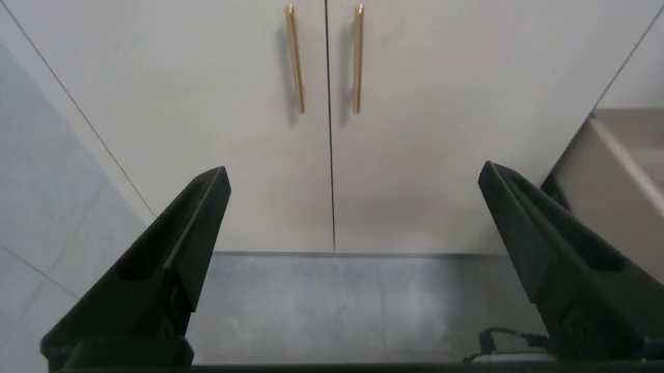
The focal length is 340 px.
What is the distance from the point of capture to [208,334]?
0.817m

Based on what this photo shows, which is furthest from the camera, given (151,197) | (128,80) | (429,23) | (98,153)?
(151,197)

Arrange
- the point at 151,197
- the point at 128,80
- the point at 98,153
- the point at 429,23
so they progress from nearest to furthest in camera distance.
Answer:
1. the point at 429,23
2. the point at 128,80
3. the point at 98,153
4. the point at 151,197

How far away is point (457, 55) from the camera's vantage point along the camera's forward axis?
17.57 inches

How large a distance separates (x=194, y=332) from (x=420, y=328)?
548 millimetres

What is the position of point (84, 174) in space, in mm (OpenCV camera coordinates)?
(-426, -28, 592)

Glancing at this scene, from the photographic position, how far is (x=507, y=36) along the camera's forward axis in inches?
16.73

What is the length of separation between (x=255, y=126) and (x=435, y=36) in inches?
11.56

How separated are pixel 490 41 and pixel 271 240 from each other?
0.597 m

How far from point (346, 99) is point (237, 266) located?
61.8 centimetres

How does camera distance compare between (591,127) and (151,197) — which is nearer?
(591,127)

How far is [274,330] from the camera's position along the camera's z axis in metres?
0.824

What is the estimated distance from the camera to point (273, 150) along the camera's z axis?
22.96 inches

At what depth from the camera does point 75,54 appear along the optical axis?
0.459m

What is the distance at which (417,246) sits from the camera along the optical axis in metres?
0.813

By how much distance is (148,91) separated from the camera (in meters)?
0.500

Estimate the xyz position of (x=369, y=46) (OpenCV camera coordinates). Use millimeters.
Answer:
(55, -188, 439)

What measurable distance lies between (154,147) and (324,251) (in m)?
0.445

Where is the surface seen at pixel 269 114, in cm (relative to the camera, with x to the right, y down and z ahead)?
(-9.0, -11.8, 52.6)

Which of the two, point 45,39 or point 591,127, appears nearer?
point 45,39

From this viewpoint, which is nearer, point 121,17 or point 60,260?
point 121,17

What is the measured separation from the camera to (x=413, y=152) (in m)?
0.581

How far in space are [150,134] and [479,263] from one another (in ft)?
2.804
